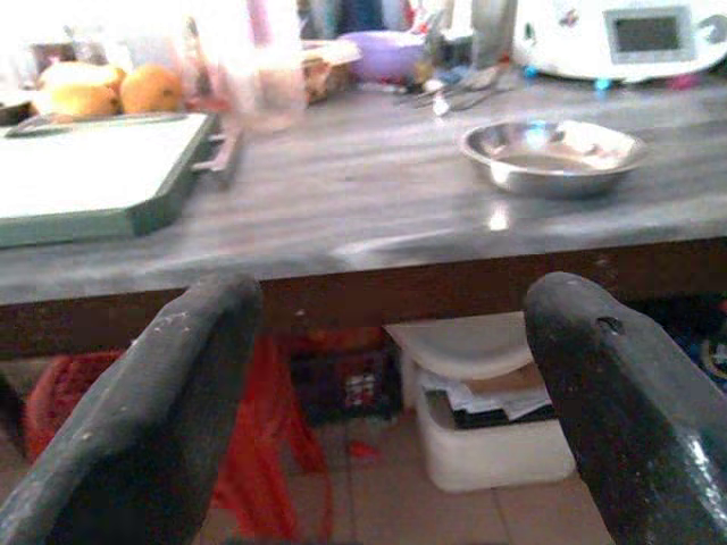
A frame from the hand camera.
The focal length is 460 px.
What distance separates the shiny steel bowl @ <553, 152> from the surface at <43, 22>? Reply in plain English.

Roughly 83.9 cm in a straight line.

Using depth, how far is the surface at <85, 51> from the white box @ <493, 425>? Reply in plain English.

approx 90.2 cm

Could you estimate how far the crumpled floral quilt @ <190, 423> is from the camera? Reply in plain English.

I don't see the crumpled floral quilt anywhere in the frame.

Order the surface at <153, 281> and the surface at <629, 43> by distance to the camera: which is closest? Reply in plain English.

The surface at <153, 281> is the nearer one.

